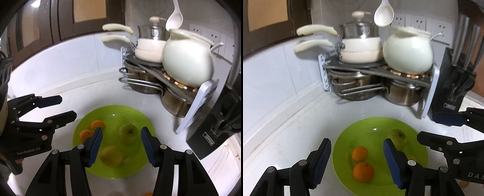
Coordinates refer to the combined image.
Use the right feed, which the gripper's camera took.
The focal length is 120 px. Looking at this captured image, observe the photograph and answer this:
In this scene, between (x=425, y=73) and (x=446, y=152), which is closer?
(x=446, y=152)

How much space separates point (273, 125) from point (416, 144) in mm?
431

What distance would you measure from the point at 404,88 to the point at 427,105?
0.094 m

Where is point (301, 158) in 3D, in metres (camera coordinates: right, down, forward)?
(-0.152, 0.146, 0.226)

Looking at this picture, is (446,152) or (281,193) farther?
(446,152)

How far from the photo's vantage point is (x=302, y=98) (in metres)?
0.388

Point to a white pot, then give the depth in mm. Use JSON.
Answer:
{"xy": [408, 53], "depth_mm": 257}

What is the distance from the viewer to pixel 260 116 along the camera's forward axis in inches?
9.87

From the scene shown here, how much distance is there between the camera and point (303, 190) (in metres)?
0.042

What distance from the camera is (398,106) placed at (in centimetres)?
39.8

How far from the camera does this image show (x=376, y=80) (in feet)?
1.316

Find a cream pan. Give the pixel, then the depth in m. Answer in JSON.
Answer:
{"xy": [360, 48], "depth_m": 0.340}

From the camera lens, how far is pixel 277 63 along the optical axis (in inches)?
10.82

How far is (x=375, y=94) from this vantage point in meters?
0.443

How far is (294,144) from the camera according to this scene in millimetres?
260

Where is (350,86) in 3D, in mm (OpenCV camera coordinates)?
(-42, -37, 371)

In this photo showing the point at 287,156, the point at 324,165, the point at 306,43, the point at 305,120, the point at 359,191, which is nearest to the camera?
the point at 324,165

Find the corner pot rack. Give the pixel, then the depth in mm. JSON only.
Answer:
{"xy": [377, 72], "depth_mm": 326}

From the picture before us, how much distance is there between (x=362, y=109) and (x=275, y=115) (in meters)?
0.300

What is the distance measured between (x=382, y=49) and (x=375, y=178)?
1.220 feet
